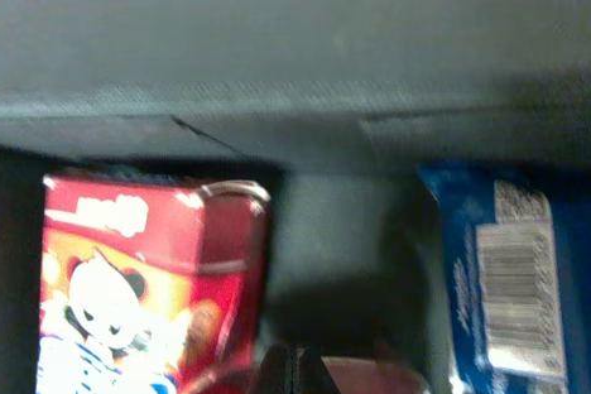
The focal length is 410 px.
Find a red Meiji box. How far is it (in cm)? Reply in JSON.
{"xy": [152, 264], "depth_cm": 11.3}
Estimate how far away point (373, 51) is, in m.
0.078
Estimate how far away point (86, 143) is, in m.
0.116
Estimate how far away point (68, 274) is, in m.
0.125
